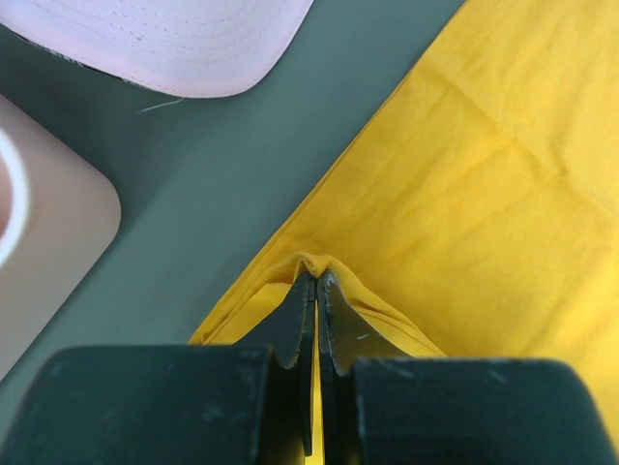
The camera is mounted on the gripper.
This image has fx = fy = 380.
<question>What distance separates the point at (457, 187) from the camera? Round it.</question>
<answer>The point at (457, 187) sits about 20 cm away.</answer>
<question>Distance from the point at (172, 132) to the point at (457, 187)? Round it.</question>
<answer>Looks like 15 cm.</answer>
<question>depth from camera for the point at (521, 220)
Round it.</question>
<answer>I'd say 20 cm.</answer>
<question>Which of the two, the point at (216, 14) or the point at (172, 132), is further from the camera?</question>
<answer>the point at (172, 132)</answer>
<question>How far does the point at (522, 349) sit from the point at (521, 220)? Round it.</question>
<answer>Best guess: 7 cm.</answer>
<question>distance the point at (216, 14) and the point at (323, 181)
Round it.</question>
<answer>About 9 cm.</answer>
